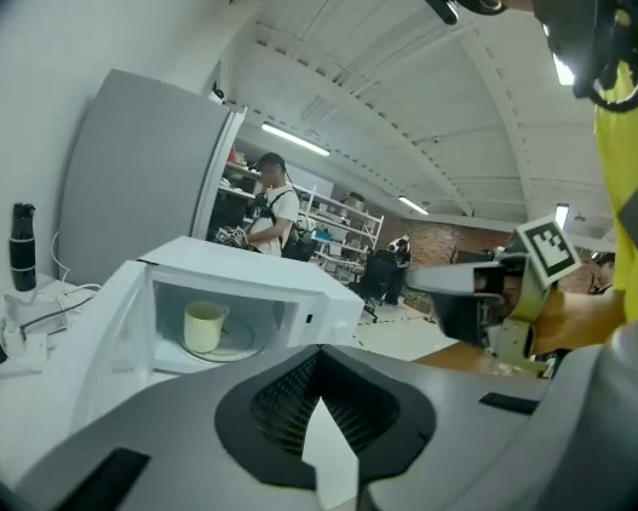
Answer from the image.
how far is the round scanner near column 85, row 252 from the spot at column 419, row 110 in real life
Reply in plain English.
No round scanner in view, so I can't say.

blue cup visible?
no

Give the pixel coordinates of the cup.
column 205, row 326

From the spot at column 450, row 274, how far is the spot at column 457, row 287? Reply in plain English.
roughly 15 millimetres

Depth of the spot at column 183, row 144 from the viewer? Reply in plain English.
Approximately 481 millimetres.

